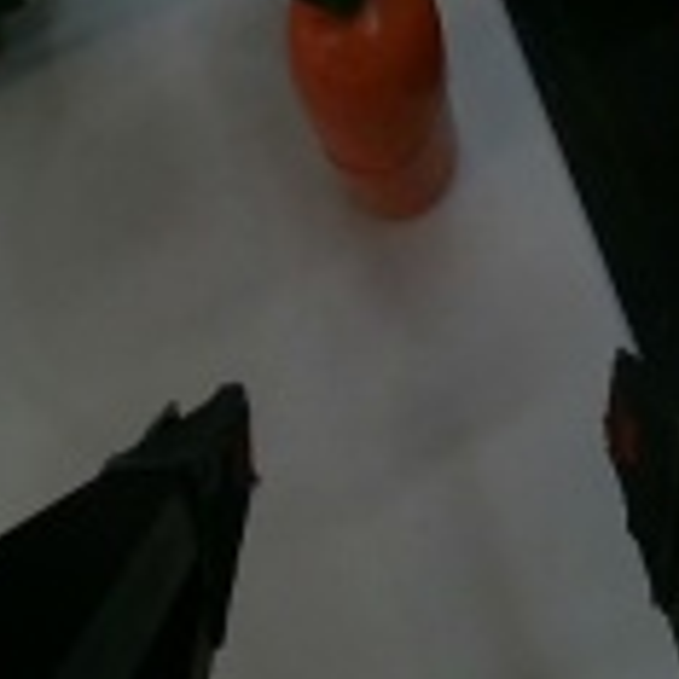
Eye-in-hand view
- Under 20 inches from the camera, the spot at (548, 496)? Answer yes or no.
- yes
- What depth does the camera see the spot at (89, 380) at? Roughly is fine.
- 11 inches
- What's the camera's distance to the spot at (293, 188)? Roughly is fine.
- 10 inches
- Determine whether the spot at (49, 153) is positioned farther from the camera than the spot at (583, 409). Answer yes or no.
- yes
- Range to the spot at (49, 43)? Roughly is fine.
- 12 inches
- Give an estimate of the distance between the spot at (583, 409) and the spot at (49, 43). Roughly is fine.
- 7 inches
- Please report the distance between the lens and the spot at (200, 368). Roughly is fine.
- 10 inches
